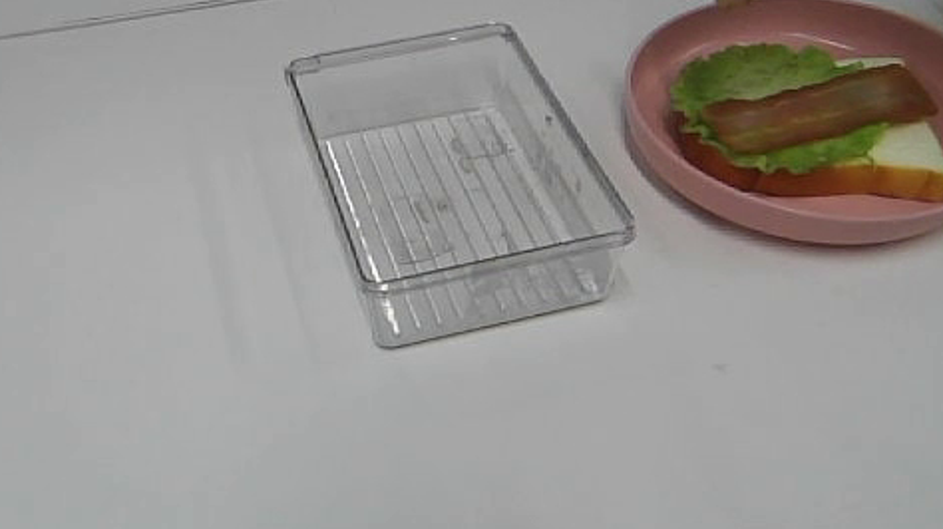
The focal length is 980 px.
Query: Does the left side of the frame lie nearer to the bacon strip located at (860, 98) than the right side does?
Result: no
Query: If you faced the camera, which of your ears, right or left, would be nearer to the sandwich located at (780, 122)?
Result: left
